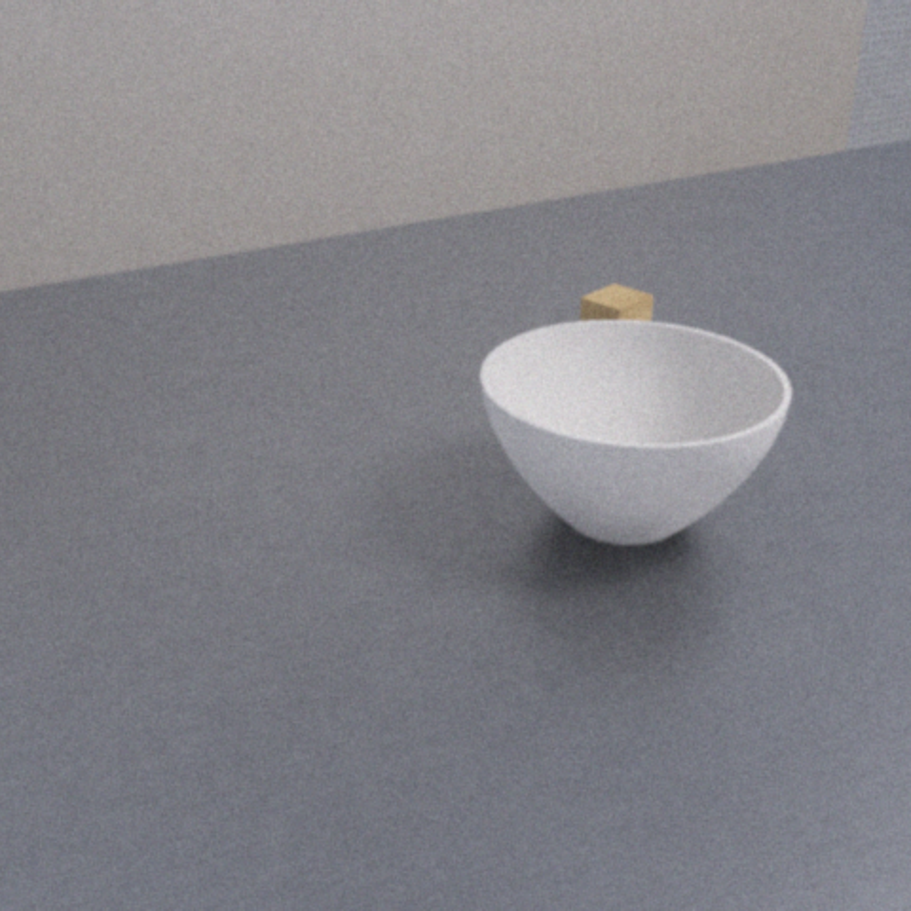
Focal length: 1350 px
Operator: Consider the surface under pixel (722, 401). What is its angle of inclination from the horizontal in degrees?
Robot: 64
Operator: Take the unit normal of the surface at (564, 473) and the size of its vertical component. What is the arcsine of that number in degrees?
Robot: 22
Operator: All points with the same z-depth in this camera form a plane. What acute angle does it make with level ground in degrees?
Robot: 62
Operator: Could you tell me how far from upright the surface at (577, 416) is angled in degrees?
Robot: 35
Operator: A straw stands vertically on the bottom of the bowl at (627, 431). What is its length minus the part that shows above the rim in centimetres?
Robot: 5.6
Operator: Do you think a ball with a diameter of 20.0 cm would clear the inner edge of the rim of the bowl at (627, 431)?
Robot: no
